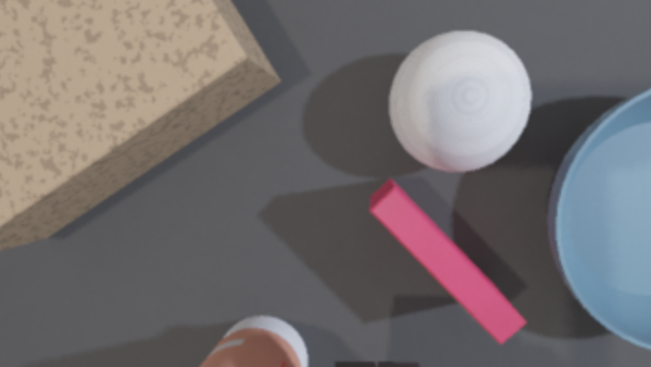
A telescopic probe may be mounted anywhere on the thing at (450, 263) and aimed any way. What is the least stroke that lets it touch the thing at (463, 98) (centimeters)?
1.3
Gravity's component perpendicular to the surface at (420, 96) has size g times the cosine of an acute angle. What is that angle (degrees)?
39
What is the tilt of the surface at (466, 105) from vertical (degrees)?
82
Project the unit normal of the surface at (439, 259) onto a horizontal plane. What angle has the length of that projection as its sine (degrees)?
0
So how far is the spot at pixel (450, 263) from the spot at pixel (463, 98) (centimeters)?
5.5
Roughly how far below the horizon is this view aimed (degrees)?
83
